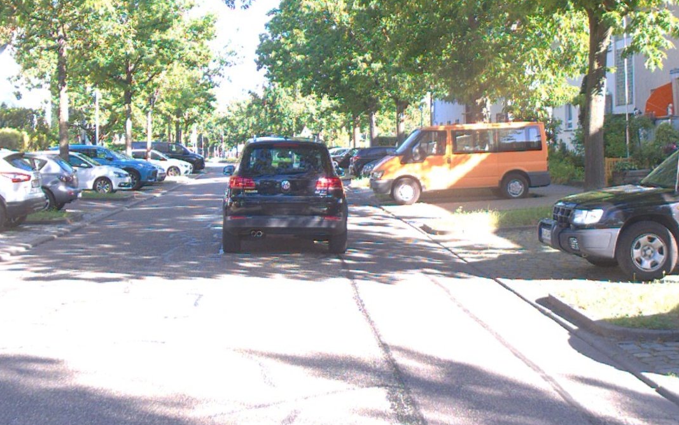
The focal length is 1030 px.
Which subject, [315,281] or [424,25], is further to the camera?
[424,25]

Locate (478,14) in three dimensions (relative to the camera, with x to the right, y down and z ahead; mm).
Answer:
(3977, -5386, 29156)

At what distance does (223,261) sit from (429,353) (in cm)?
620

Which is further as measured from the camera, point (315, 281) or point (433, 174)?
point (433, 174)

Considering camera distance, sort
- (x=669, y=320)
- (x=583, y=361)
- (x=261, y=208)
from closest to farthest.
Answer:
1. (x=583, y=361)
2. (x=669, y=320)
3. (x=261, y=208)

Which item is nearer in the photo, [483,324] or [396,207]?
[483,324]

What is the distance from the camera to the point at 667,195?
11635 mm

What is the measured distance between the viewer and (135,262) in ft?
46.1

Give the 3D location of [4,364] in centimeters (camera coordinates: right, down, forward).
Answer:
(-238, 103, 735)

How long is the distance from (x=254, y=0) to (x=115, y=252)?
63.5 feet

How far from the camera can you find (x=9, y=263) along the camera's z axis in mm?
14667

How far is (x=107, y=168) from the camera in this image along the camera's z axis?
35105 millimetres

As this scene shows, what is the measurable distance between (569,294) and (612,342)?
1.88 m

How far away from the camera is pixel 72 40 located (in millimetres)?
33518

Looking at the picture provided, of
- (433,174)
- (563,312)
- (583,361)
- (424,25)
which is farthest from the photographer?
(424,25)

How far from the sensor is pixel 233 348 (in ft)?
25.7

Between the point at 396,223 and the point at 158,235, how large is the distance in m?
4.76

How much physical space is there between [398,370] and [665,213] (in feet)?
19.2

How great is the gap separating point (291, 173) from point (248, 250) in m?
1.43

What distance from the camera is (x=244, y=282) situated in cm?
1147

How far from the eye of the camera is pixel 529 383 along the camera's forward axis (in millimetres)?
6844

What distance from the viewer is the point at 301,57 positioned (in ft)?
174

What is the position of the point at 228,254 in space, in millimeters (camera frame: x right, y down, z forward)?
(-1545, 559, 14379)
